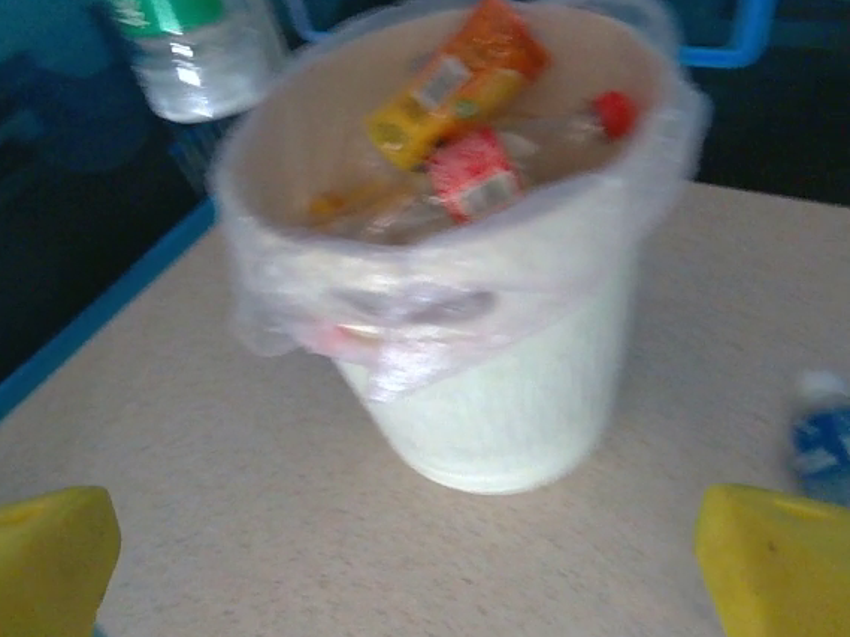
Prompt: Which image direction, right or left, takes a centred tool away from the bottle located at (x=188, y=6)?
(1) left
(2) right
Response: 2

Prompt: Between the bottle located at (x=188, y=6) and the image centre, which has the larger pixel x-coordinate, the object or the centre?
(1) the object
(2) the centre
Response: 2

